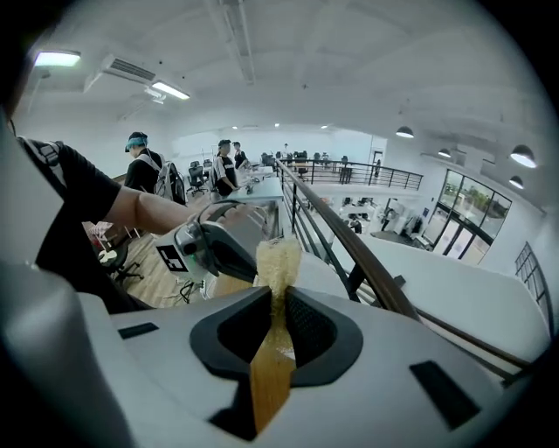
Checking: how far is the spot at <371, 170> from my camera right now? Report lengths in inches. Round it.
178 in

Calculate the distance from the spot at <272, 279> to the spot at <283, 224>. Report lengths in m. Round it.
2.28 m

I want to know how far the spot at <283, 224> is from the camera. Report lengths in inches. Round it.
94 in

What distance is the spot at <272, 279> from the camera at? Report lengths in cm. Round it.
11 cm

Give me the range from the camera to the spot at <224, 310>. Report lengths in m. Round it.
0.06 m

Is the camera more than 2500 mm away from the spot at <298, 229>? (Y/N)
N

